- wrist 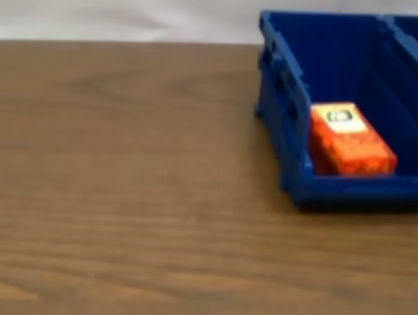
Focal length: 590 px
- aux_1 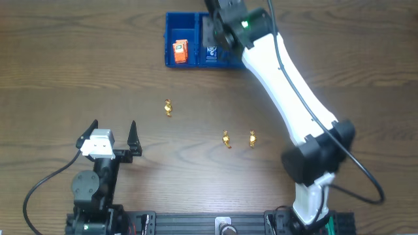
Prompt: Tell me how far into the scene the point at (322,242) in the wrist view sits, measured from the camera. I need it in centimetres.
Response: ~37.3 centimetres

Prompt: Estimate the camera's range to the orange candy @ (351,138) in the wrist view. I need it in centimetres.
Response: ~39.1 centimetres

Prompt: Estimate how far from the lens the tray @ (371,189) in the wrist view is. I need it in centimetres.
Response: ~38.0 centimetres

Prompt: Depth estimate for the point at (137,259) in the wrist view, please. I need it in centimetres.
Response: ~34.4 centimetres

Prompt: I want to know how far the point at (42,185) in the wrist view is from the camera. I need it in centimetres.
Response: ~39.1 centimetres

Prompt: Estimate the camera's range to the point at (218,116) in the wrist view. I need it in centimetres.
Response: ~49.0 centimetres

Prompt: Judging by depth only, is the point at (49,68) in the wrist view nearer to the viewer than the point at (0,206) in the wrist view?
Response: no

